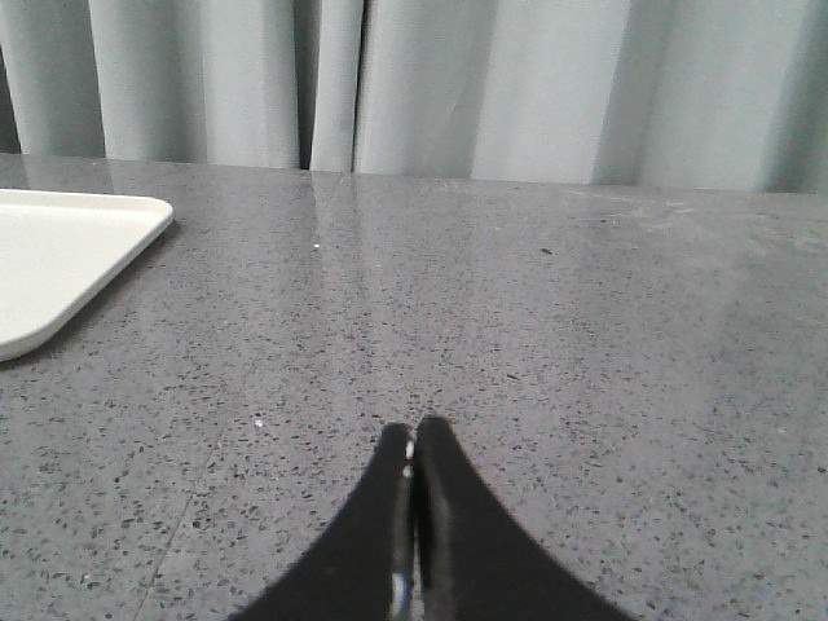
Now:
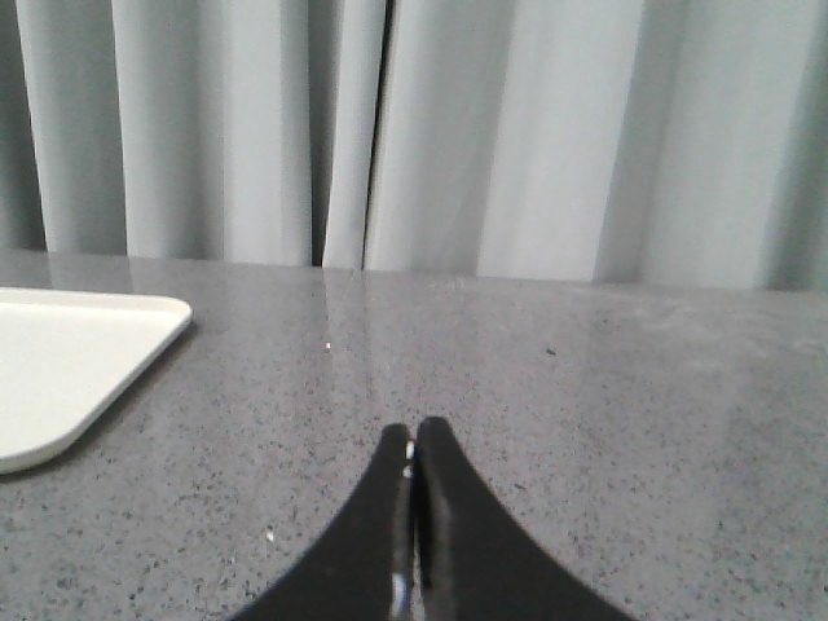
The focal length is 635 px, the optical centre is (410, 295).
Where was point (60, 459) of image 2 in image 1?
[39, 352]
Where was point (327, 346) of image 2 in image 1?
[316, 245]
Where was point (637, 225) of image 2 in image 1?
[638, 125]
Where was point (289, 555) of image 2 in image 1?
[277, 440]
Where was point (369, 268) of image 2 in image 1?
[359, 171]
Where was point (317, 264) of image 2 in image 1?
[305, 168]
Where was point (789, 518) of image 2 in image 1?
[785, 404]
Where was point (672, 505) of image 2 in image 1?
[666, 392]
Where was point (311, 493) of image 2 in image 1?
[300, 383]
